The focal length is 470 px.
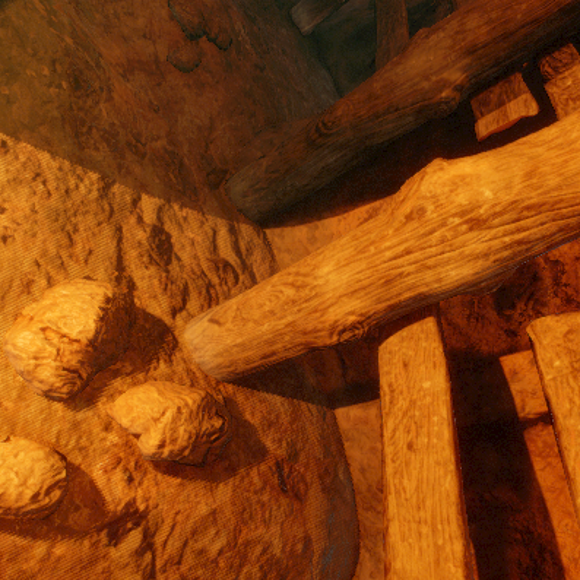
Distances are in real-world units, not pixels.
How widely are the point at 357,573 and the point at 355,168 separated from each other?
215 centimetres

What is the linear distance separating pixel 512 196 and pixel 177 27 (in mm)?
2460

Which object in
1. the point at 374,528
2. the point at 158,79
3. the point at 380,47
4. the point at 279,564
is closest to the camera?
the point at 279,564

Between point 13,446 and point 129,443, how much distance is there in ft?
1.25

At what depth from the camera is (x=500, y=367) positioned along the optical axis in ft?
6.39

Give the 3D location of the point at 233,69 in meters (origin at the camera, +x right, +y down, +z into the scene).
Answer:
(-0.35, -1.46, 3.29)

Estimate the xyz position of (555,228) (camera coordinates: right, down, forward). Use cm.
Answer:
(76, -17, 128)

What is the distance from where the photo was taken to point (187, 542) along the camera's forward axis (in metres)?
1.67

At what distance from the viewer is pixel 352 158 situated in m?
2.52

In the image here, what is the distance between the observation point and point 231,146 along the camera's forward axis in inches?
119

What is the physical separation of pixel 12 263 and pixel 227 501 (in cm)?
114

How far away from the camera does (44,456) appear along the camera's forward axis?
1.39 meters

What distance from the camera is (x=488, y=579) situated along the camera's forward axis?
1.71 m

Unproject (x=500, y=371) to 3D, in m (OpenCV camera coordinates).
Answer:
(0.93, 0.36, 1.94)

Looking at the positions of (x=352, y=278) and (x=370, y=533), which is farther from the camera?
(x=370, y=533)

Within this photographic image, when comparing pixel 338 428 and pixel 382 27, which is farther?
pixel 382 27

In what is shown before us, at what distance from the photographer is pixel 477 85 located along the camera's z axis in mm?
2130

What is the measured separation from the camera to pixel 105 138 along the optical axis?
2218mm

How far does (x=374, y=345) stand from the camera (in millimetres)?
2420

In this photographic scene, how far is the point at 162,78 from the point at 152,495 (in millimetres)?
2220

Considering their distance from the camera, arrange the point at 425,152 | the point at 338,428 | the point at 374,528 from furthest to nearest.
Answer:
the point at 425,152 > the point at 338,428 > the point at 374,528

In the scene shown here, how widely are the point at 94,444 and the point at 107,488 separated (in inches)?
6.0
